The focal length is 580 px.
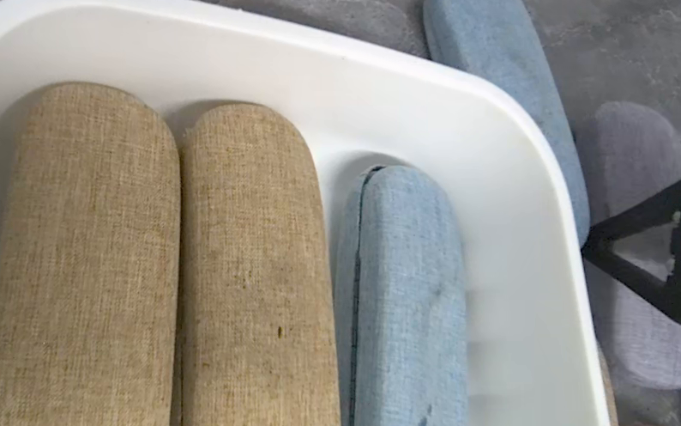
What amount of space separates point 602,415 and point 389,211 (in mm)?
108

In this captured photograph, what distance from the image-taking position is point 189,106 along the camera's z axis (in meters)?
0.214

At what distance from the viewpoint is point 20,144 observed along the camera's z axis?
0.175 m

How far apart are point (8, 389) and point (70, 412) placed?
0.019 meters

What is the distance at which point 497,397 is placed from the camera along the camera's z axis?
280mm

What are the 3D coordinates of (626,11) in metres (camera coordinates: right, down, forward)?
(0.212, -0.146, 0.489)

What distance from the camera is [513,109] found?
0.851 ft

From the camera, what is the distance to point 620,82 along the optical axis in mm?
459

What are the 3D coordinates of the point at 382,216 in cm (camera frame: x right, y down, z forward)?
(1.5, 0.1, 25.5)

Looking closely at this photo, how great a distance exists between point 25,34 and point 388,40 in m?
0.220

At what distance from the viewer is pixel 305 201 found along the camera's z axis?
0.228 m

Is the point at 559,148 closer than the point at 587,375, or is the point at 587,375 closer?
the point at 587,375

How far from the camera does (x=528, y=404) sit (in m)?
0.270

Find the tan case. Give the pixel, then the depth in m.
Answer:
(68, 347), 0.165 m

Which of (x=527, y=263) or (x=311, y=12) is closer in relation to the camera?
(x=527, y=263)

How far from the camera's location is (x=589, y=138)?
41.4cm

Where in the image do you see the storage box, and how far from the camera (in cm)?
(542, 203), 26.7 cm

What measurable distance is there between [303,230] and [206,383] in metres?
0.065

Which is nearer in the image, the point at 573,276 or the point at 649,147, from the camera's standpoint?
the point at 573,276
